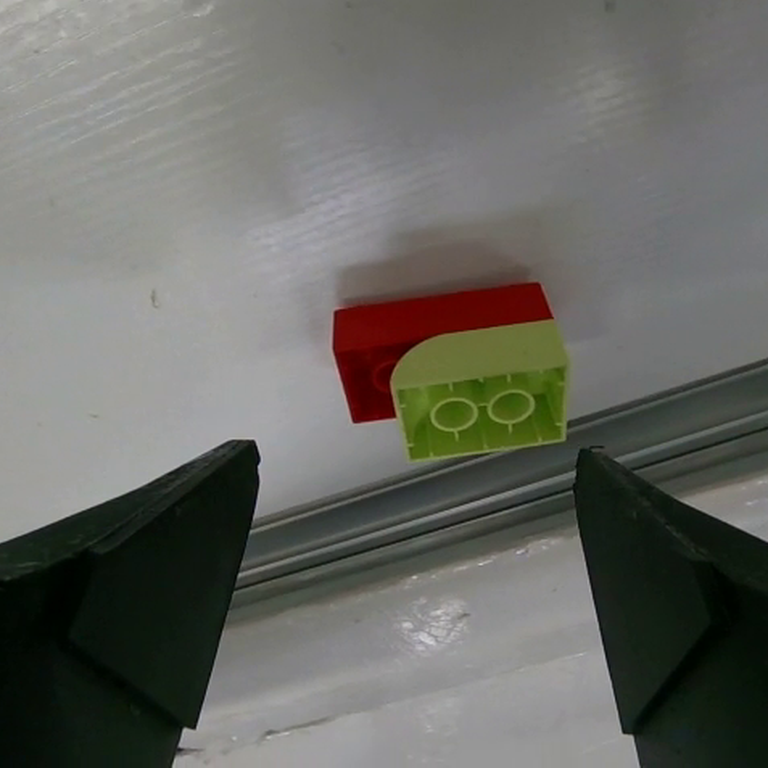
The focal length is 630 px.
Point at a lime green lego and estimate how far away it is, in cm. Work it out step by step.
Location: (472, 390)
Edge pixels: (396, 402), (567, 379)
Apparent size = √((567 − 396)² + (402 − 379)²) = 173 px
Real size ≈ 4.7 cm
Distance from the camera = focal length × real size ÷ apparent size = 630 × 4.7 ÷ 173 = 17.1 cm
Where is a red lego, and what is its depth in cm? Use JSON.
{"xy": [375, 334], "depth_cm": 18.4}
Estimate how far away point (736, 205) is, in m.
0.19
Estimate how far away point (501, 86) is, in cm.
15.7
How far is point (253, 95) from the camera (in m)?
0.15
